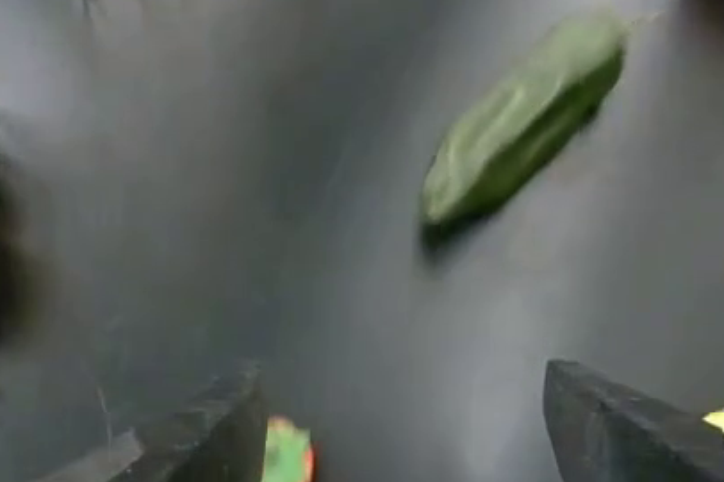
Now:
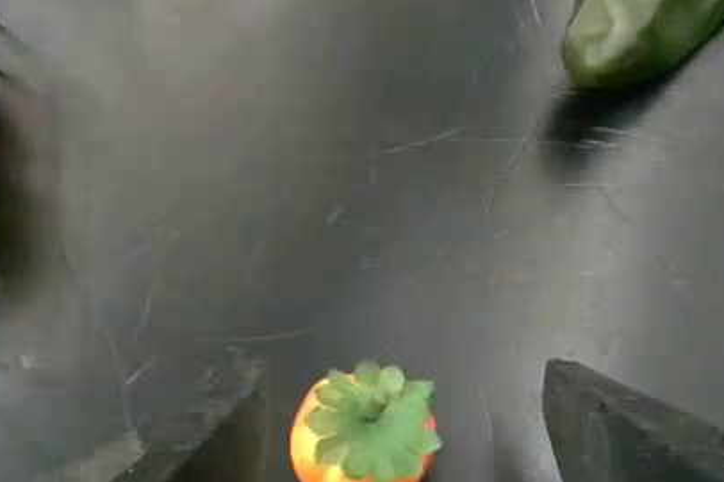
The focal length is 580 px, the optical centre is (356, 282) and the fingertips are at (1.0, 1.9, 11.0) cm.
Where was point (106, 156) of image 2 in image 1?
[88, 235]
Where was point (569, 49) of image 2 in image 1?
[423, 200]
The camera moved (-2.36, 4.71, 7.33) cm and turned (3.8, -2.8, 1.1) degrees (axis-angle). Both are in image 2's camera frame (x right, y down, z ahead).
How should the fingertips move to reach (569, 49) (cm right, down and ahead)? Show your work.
Match in image 1: (423, 200)
Lens distortion: small
With the camera's turn undone = (423, 200) rotated by (-3.8, 2.8, -1.1) degrees = (450, 237)
Disparity in y = 237 - 49 = 188 px
Pixels from centre = 237 - 282 = -45 px
Depth = (focal length * move down - pixels from centre * move ahead) / disparity = (580 * 4.71 - (-45) * 7.33) / 188 = (2731.8 - (-329.85)) / 188 = 3061.65 / 188 = 16.3 cm
Right of the camera = (x - centre x) * depth / focal length = (569 - 356) * 16.3 / 580 = 6.0 cm
Down from the camera = (y - centre y) * depth / focal length = (49 - 282) * 16.3 / 580 = -6.5 cm
From the fingertips = (right, down, depth) - fingertips = (6.0, -6.5, 16.3) - (1.0, 1.9, 11.0) = (5.0, -8.4, 5.3) cm
Would closing now pinch that exact spot? no
